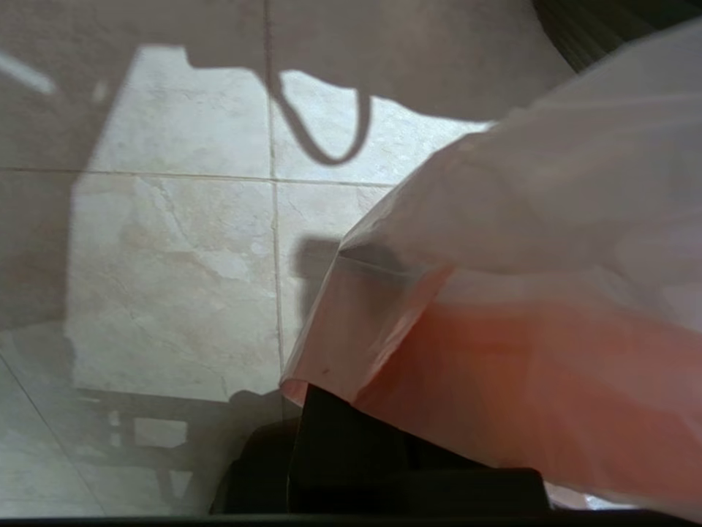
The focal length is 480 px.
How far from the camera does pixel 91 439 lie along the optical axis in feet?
1.972

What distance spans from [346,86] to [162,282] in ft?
0.792

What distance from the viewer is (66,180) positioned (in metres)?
0.358

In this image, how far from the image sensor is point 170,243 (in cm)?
39.7

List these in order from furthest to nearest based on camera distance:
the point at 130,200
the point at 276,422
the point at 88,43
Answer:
1. the point at 276,422
2. the point at 130,200
3. the point at 88,43

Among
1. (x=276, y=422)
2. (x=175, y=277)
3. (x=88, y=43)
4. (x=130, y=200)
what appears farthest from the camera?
(x=276, y=422)

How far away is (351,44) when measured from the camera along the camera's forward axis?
11.65 inches

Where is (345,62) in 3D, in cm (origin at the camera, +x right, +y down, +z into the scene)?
(-0.4, -12.7, 30.3)

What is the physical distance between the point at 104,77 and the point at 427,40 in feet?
0.689

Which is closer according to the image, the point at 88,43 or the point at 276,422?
the point at 88,43

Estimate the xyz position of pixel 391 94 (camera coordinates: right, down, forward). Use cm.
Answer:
(2.6, -11.1, 31.6)

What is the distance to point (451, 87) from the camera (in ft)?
1.027

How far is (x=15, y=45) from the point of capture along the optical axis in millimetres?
296

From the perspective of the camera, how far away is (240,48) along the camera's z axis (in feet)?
0.976

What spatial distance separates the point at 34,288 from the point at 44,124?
17.8 centimetres

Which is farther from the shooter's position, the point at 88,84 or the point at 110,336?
the point at 110,336

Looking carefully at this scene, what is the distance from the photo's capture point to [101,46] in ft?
0.971

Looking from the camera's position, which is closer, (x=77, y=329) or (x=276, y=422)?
(x=77, y=329)

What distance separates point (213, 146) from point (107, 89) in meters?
0.076

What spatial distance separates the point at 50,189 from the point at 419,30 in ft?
0.978

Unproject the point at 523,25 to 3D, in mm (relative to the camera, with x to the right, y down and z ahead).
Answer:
(103, -142, 290)

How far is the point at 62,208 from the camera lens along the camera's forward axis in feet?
1.230

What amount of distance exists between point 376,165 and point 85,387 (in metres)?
0.424
